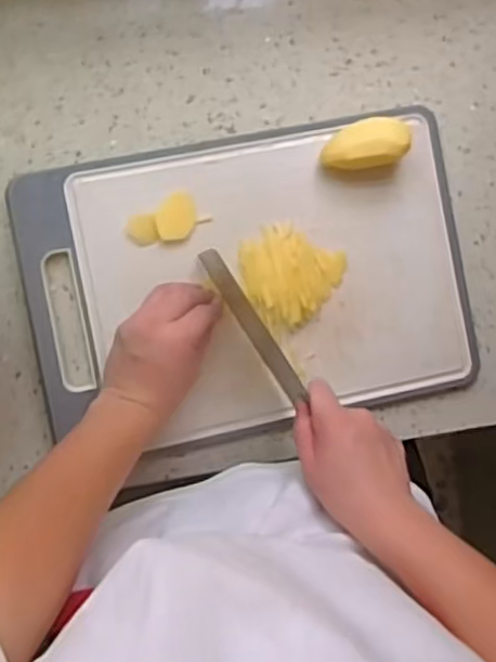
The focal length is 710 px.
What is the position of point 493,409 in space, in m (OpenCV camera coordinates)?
(0.251, 0.076, 0.756)

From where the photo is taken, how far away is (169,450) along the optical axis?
70.8cm

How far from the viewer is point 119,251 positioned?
2.174 ft

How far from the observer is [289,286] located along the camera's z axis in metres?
0.681

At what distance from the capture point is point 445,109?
70.9cm

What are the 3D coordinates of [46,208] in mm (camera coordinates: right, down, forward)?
(-188, -114, 644)

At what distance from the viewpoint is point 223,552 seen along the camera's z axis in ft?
1.433

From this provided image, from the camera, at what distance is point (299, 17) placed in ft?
2.205

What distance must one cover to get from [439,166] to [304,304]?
202mm

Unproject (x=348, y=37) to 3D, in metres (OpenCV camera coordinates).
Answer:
(0.101, -0.296, 0.683)

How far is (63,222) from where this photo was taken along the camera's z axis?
0.653 metres

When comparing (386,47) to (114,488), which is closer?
(114,488)

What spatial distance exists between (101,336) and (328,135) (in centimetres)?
29.0

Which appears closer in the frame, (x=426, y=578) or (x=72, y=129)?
(x=426, y=578)

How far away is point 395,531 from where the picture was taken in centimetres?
57.8

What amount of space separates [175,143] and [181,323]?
0.619 feet

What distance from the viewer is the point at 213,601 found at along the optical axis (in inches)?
15.42

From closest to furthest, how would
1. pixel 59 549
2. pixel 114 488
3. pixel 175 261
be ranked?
pixel 59 549 < pixel 114 488 < pixel 175 261

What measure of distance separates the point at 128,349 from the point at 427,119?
37.5 cm

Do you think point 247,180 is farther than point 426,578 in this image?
Yes

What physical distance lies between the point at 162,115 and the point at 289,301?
0.715 ft

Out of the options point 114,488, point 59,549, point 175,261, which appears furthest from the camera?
point 175,261

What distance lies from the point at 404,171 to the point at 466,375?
217mm
